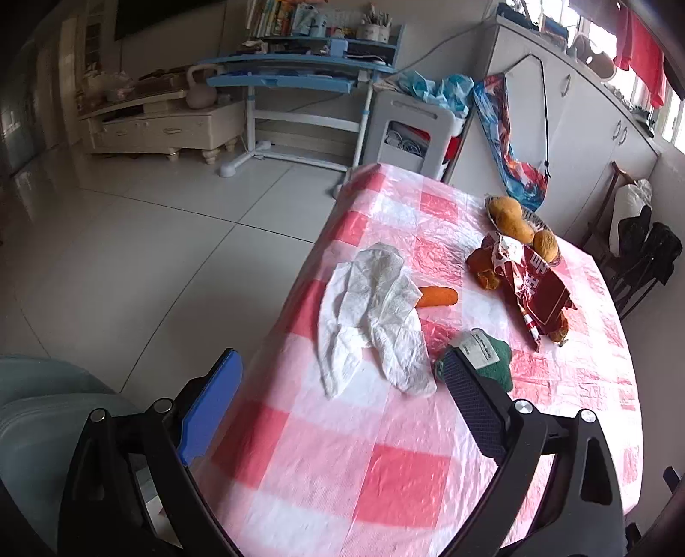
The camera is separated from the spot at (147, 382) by 19 in.
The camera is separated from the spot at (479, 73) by 30 in.
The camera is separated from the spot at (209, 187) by 41 in.
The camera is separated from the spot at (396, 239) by 11 in.
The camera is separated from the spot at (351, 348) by 7 in.
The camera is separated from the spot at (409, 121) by 36 in.
